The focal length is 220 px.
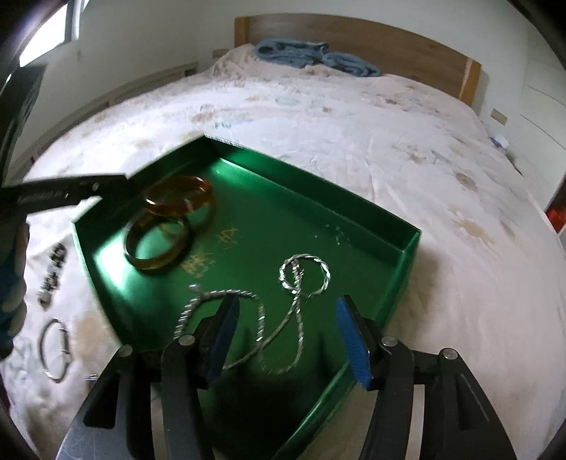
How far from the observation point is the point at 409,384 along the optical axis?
0.051 m

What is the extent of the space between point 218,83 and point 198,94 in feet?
0.761

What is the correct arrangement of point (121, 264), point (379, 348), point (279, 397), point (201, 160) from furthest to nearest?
point (201, 160)
point (121, 264)
point (279, 397)
point (379, 348)

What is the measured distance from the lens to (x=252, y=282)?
166 millimetres

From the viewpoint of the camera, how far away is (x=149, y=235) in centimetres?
18.6

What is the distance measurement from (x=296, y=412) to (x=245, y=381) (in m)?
0.039

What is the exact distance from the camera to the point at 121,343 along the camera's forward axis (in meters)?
0.118

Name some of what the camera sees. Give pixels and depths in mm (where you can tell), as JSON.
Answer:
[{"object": "blue towel", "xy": [311, 57], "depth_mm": 904}, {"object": "green tray", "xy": [407, 255]}, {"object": "thin ring-shaped bracelet", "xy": [55, 350]}, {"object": "silver chain", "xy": [296, 302]}, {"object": "bed", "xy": [389, 142], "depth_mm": 355}]

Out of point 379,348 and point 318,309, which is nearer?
point 379,348

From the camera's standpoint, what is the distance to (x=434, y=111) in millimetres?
694

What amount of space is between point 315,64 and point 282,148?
3.561ft

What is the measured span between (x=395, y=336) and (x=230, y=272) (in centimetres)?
13.7

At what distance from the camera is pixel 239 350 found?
0.132 m

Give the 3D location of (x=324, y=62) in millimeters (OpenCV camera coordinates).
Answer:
(205, -1009, 910)

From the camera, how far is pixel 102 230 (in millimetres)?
189

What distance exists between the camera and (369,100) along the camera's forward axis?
24.59 inches

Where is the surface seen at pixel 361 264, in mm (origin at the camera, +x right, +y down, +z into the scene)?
(64, 20, 182)

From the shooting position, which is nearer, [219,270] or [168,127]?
[219,270]
